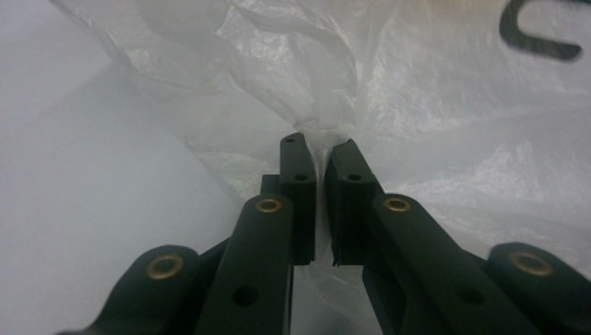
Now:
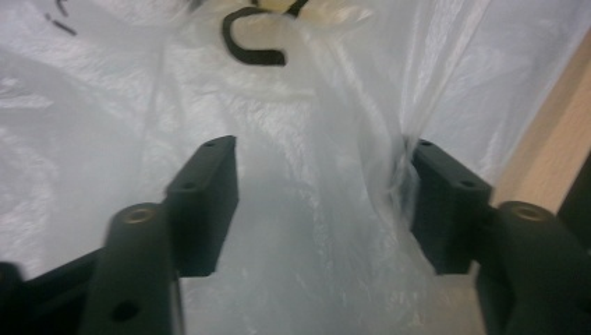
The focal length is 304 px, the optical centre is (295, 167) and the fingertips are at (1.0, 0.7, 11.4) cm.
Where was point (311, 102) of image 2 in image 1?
[558, 73]
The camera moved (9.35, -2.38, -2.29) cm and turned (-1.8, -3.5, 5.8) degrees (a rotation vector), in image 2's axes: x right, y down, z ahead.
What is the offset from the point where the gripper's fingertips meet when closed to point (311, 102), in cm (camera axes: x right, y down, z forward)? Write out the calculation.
Match in image 1: (558, 73)
Lens distortion: small
With the camera's turn undone = (558, 73) rotated by (1.8, 3.5, -5.8) degrees = (583, 28)
Shift in x = 583 - 311 = 272 px
Pixels from centre = 583 - 295 = 288 px
Depth = (focal length * move right - pixels from centre * move ahead) / shift = (304 * 9.35 - 288 * (-2.29)) / 272 = (2842.4 - (-659.52)) / 272 = 3501.92 / 272 = 12.9 cm
Right of the camera = (x - centre x) * depth / focal length = (311 - 295) * 12.9 / 304 = 0.7 cm
Down from the camera = (y - centre y) * depth / focal length = (102 - 167) * 12.9 / 304 = -2.8 cm
From the fingertips = (right, down, depth) - fingertips = (0.7, -2.8, 12.9) - (1.0, 0.7, 11.4) = (-0.3, -3.5, 1.5) cm
If I closed now, would that point be between the fingertips? no
